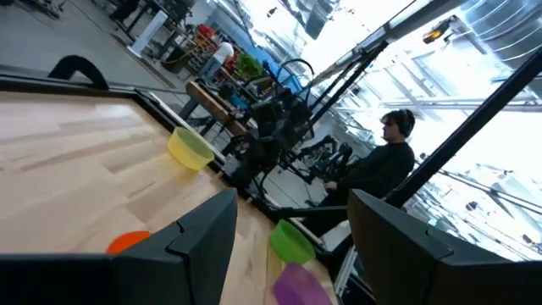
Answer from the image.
**Measure the width of the green bowl seen at <290, 244> from the image.**
10.7 centimetres

**Need the closer of the pink bowl seen at <298, 291> and the green bowl seen at <290, 244> to the camera.**
The pink bowl

